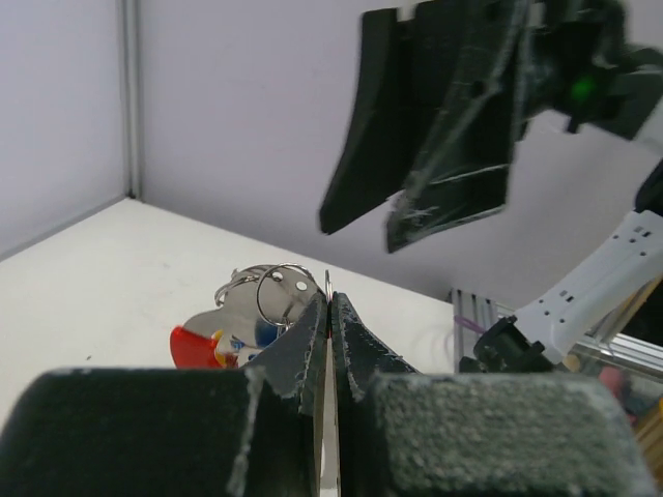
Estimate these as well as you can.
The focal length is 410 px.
[INFO] the spot at (436, 448) distance to camera (mm): 30
[INFO] the spot at (403, 332) depth from viewpoint (mm): 672
[INFO] the spot at (479, 320)/the spot at (401, 200) closer to camera: spot at (401, 200)
